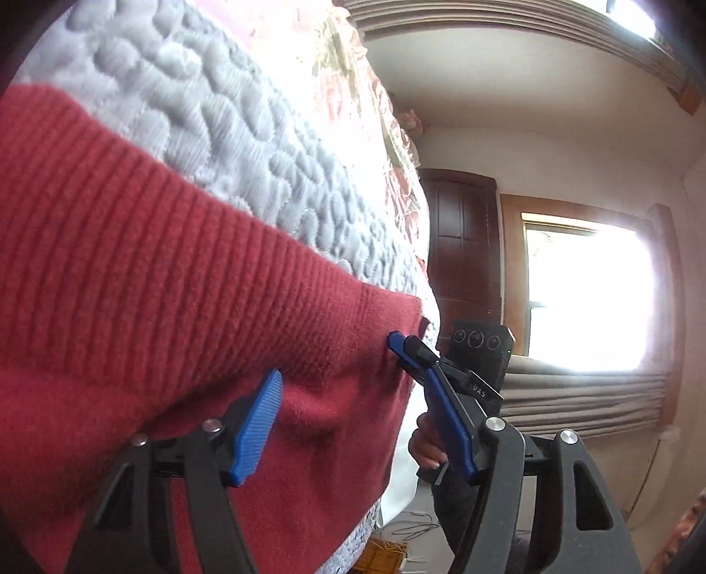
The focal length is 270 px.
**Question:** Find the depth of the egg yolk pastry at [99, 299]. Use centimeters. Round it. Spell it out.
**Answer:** egg yolk pastry not visible

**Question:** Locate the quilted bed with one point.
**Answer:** [247, 133]

